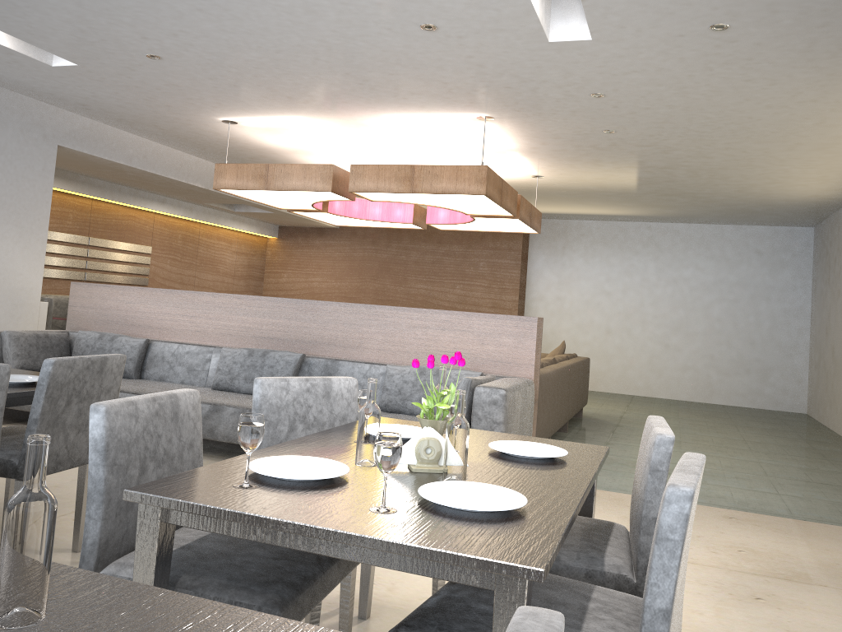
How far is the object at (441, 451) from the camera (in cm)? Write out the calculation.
Edge pixels: (399, 463), (465, 465)
Physical size ≈ 15.6 cm
Apparent size = √((465 − 399)² + (465 − 463)²) = 66 px
Focal length ≈ 730 px
Depth = focal length × physical size ÷ apparent size = 730 × 15.6 ÷ 66 = 172.5 cm
